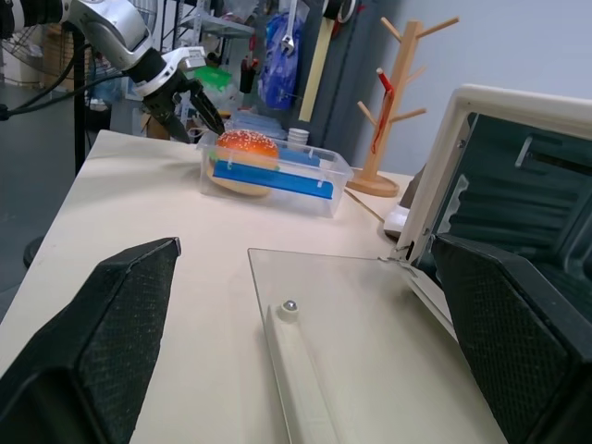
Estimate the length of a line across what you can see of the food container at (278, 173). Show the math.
Actual span ≈ 18.4 cm
Opposite edges: (202, 160), (345, 186)
Span in pixels = √((345 - 202)² + (186 - 160)²) = 145 px
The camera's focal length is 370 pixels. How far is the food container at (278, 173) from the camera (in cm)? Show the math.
Depth = focal length × actual span / span in pixels = 370 × 18.4 / 145 = 47.0 cm
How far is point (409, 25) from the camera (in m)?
0.598
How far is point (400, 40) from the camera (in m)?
0.626
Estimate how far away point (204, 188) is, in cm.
46.9
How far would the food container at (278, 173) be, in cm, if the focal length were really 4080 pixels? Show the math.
Depth = focal length × actual span / span in pixels = 4080 × 18.4 / 145 = 517.7 cm
